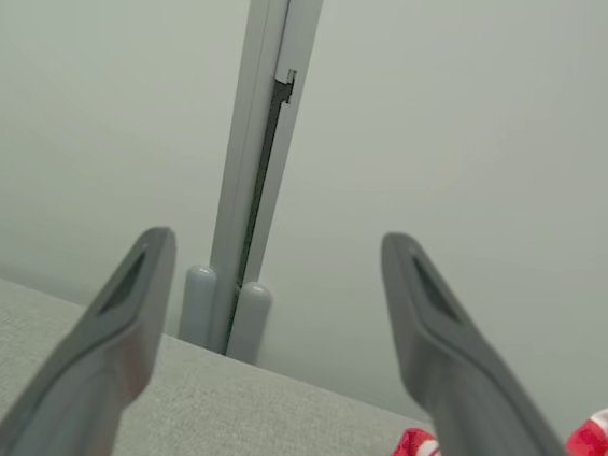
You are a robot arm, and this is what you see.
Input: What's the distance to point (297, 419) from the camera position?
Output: Approx. 335 millimeters.
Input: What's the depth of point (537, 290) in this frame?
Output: Approx. 559 millimeters.
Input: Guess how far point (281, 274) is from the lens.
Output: Approx. 627 millimeters.
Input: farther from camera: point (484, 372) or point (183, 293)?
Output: Point (183, 293).
